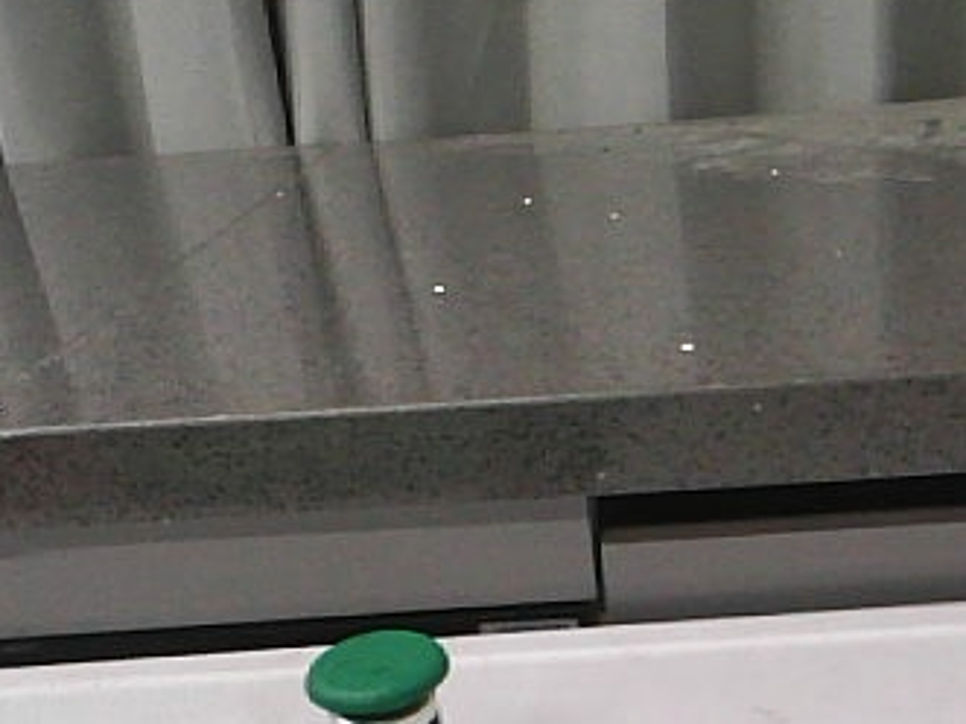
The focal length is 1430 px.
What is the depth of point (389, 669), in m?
0.390
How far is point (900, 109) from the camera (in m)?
1.066
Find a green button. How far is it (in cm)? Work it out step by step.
Location: (372, 675)
Endpoints: (307, 675), (445, 675)
Size in pixels = 445 - 307 = 138 px
True size: about 3.7 cm
Distance = focal length * true size / size in pixels = 1430 * 3.7 / 138 = 38.3 cm
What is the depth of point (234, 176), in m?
0.992
